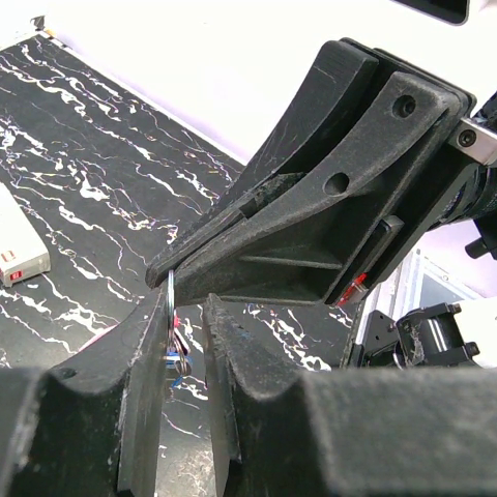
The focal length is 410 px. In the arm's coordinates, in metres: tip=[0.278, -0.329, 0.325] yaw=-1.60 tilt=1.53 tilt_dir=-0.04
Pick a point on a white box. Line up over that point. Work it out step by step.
White box: at (8, 240)
Going straight down, the gripper lands at: (78, 457)
Error right in the image: about -0.115 m
Error up in the image: about 0.201 m
Image right, in the arm's axes = (cos(yaw), sin(yaw)) = (cos(-1.60), sin(-1.60)) = (-0.029, -1.000)
Image up, in the arm's axes = (-sin(yaw), cos(yaw)) = (1.000, -0.029)
Move = error right * image right + error up * image up = -0.115 * (-0.029, -1.000) + 0.201 * (1.000, -0.029) = (0.204, 0.109) m
Target = tip + move = (0.278, -0.329) + (0.204, 0.109) = (0.482, -0.220) m
Length of the move = sqrt(0.204^2 + 0.109^2) = 0.231 m
Lined up to begin with (within 0.02 m)? 0.231 >= 0.02, so no
